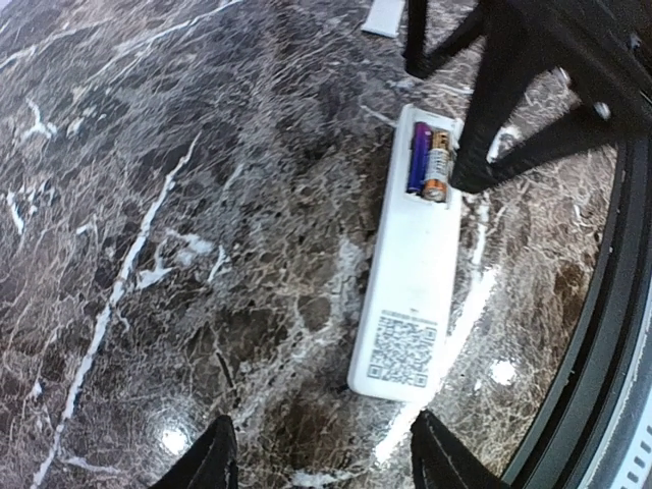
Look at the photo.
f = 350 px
What distance is the blue battery from the robot's fingertips? (in cm)
Answer: 14.3 cm
How far to the left or right of where the gripper is pointing is the QR label? (in cm)
Answer: Right by 3.1 cm
Where along the depth axis is the QR label, counting from the camera? (in cm)
Answer: 13.2 cm
